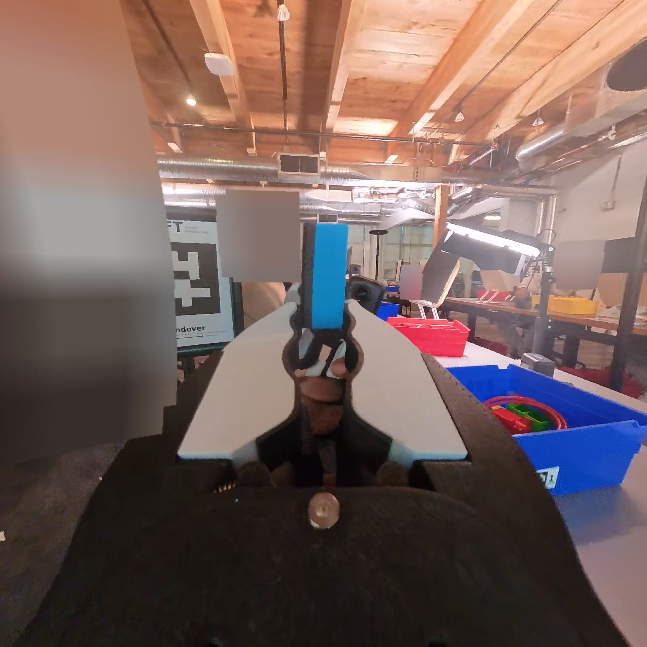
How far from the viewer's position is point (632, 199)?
12.900 ft

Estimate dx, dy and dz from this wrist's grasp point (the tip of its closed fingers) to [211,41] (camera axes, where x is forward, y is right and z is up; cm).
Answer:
(232.5, -101.6, 255.7)

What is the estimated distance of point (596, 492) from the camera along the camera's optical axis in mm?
352

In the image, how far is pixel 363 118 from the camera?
4.288 metres

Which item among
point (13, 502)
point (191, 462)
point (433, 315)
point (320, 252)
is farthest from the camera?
point (433, 315)

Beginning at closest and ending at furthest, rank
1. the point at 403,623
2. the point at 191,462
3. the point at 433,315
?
the point at 403,623 < the point at 191,462 < the point at 433,315

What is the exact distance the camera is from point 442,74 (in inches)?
121.69

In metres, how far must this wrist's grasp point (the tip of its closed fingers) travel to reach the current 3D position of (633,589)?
0.384

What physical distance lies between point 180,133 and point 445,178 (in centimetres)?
443.4

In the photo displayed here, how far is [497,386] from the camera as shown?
0.531m

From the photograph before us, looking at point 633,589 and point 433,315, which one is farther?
point 433,315

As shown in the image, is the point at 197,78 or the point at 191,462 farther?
the point at 197,78

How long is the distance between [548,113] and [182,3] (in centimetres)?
471.5

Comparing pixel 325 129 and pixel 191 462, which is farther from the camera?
pixel 325 129

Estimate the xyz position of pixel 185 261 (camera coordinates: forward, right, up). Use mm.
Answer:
(563, -285, 129)

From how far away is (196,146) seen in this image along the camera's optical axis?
14.543 feet

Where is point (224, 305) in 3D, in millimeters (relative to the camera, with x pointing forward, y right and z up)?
(600, -219, 41)

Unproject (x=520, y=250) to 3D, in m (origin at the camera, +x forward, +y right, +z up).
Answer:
(0.812, 0.589, 0.217)

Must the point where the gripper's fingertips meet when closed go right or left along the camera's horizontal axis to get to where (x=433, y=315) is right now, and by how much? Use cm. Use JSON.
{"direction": "right", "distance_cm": 53.0}

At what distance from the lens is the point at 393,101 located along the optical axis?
3898 mm

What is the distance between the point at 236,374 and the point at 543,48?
482.9 centimetres

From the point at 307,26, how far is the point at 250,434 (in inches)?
157.59

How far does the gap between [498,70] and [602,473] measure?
4.740 meters

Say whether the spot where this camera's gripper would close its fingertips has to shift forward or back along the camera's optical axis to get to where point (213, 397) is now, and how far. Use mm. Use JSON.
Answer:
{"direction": "back", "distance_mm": 68}

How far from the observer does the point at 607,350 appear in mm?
2544

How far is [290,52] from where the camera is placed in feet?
9.938
